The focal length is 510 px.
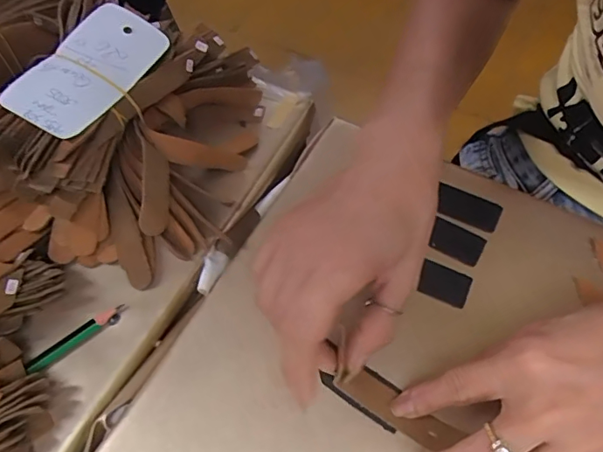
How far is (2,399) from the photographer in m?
0.26

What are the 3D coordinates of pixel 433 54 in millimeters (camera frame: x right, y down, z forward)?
(84, -108, 319)

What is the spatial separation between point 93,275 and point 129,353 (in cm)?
5.8

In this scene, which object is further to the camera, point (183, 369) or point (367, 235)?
point (183, 369)

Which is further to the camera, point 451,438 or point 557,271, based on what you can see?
point 557,271

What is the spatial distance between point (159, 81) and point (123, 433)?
0.700 ft

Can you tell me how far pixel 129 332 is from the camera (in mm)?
304

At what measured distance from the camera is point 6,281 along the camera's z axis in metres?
0.29

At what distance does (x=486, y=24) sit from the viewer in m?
0.35

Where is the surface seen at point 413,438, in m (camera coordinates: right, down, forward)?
(0.060, 0.112, 0.272)

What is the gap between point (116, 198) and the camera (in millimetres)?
326

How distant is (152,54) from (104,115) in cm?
5.8

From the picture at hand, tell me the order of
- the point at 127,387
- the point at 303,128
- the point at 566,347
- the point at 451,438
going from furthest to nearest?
the point at 303,128, the point at 127,387, the point at 451,438, the point at 566,347

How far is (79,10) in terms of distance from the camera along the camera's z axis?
0.35 m

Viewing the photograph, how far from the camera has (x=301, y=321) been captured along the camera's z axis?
0.744 feet

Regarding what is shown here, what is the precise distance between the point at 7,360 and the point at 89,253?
7.5 cm

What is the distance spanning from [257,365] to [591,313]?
0.18m

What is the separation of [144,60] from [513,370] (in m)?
0.28

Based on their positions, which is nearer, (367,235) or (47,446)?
(367,235)

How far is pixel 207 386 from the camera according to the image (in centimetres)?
29.1

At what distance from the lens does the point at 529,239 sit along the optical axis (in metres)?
0.33

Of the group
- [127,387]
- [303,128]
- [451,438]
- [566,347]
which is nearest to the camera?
[566,347]

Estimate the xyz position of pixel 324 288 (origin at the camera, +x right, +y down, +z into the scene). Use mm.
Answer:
(10, 28, 228)
